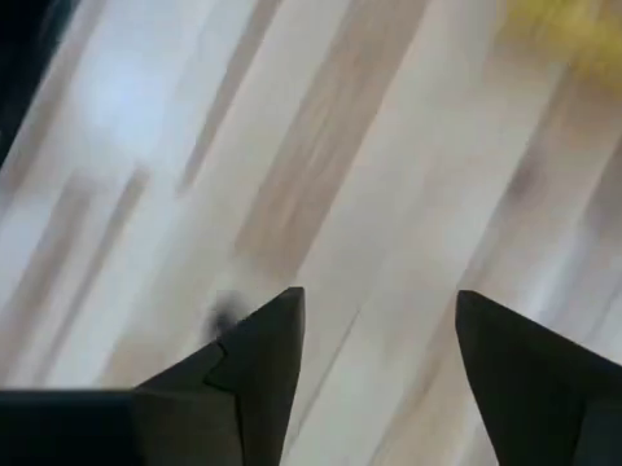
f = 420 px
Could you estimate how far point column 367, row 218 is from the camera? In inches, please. Somewhere near 9.8 in.
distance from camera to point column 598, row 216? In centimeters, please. It's about 21.9 cm away.
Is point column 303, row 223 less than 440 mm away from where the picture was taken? yep
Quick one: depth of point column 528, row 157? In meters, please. 0.231 m or so.
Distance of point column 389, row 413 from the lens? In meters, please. About 0.237 m from the camera.
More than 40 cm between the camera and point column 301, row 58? nope
